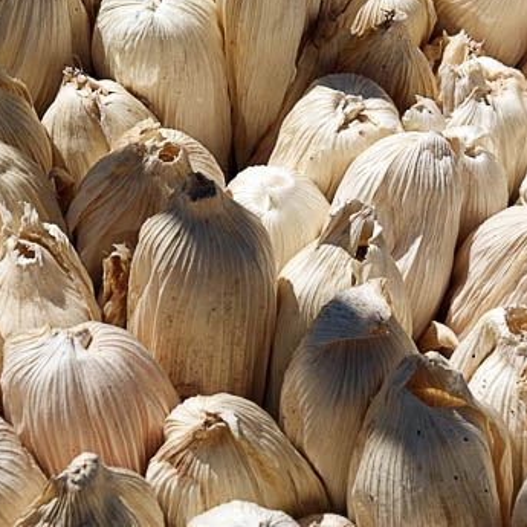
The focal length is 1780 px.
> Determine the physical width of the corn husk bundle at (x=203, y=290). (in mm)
~71 mm
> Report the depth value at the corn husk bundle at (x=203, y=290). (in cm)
~85.0 cm
